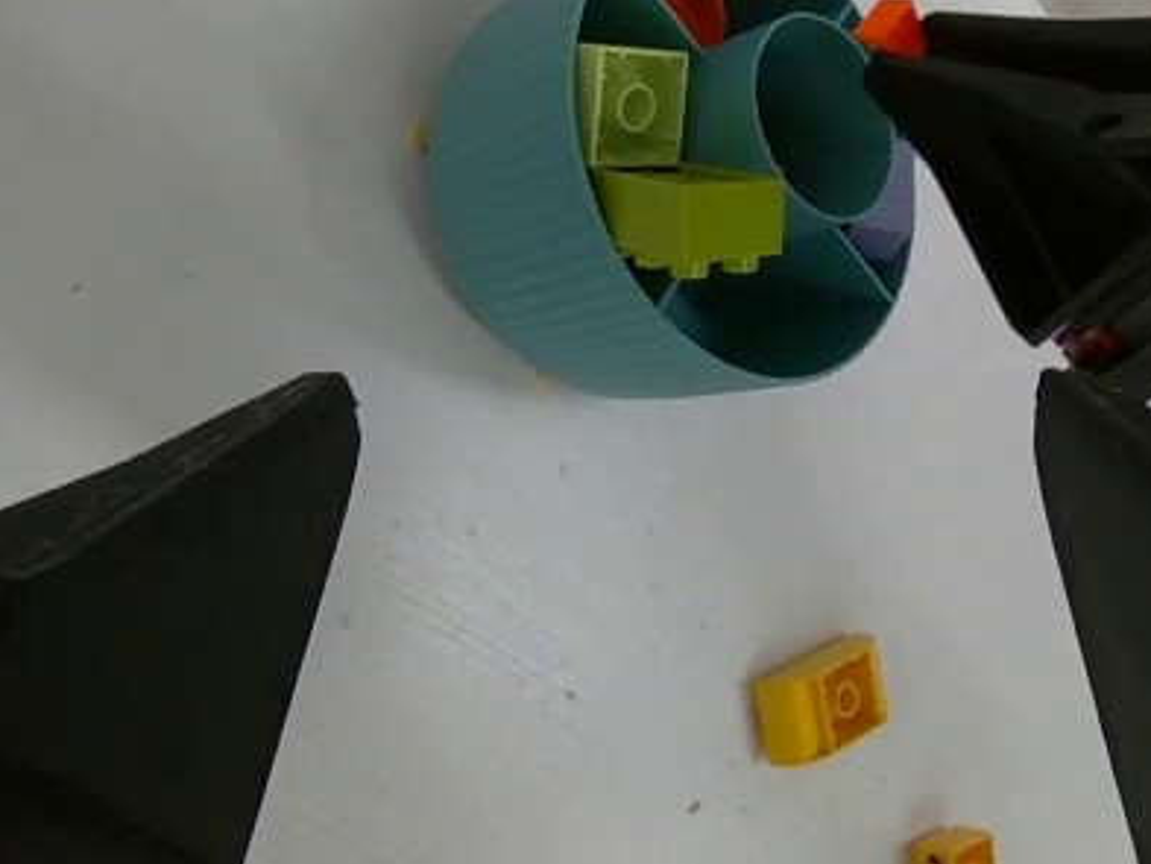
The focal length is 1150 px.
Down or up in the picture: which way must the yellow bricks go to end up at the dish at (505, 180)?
Up
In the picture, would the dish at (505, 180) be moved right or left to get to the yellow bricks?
Right
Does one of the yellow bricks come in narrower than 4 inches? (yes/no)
Yes
